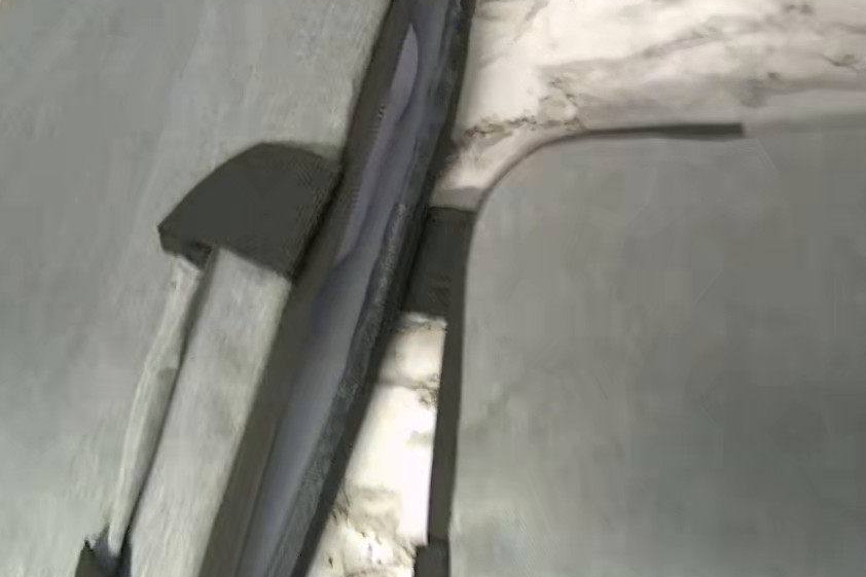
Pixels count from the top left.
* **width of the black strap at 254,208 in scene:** 3.5cm.
